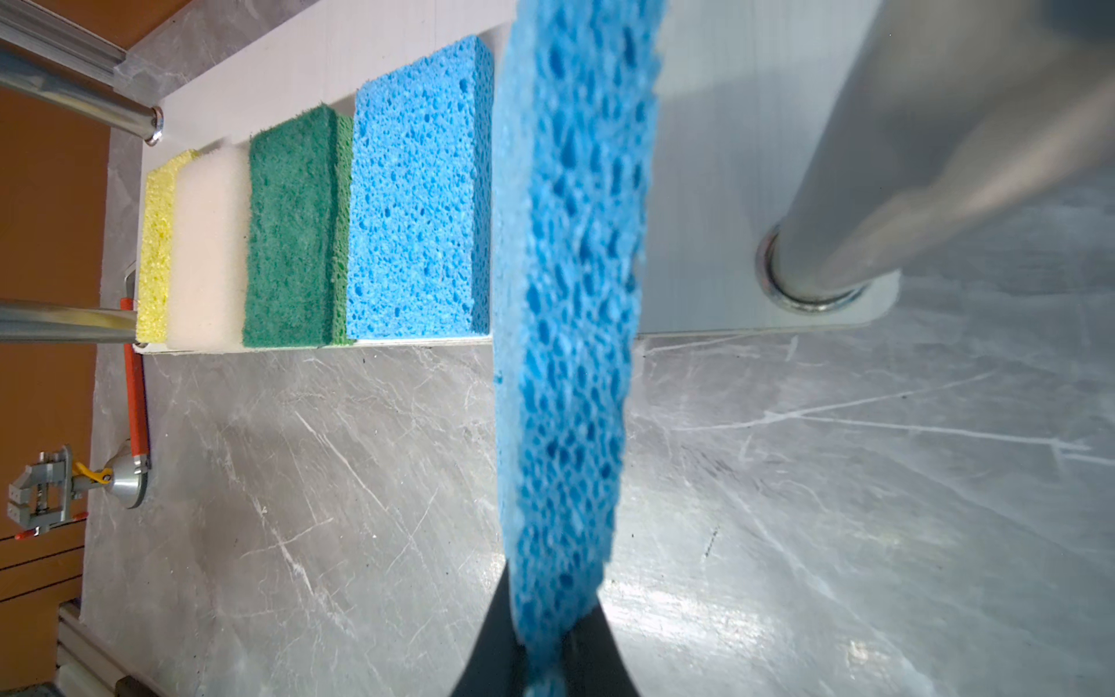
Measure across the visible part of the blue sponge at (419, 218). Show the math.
Physical size ≈ 12.7 cm
Opposite edges: (417, 337), (422, 59)
Size in pixels = √((422 − 417)² + (337 − 59)²) = 278 px
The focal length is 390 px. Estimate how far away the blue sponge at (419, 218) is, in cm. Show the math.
Distance = focal length × physical size ÷ size in pixels = 390 × 12.7 ÷ 278 = 17.8 cm
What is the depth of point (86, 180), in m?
0.551
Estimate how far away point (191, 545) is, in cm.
40.1
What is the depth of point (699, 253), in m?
0.140
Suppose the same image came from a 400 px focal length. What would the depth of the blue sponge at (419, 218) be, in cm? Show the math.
Distance = focal length × physical size ÷ size in pixels = 400 × 12.7 ÷ 278 = 18.3 cm
